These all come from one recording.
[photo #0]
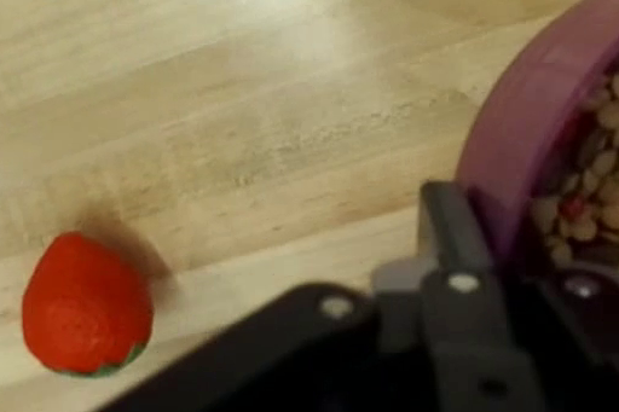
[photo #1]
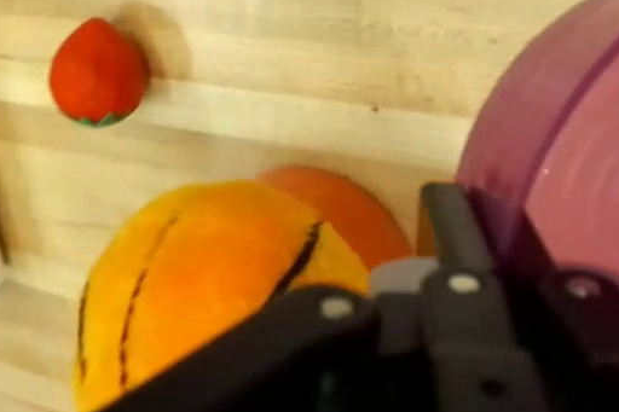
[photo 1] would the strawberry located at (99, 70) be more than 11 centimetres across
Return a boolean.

False

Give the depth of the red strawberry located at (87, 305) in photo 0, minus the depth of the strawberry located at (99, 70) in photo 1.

-11 centimetres.

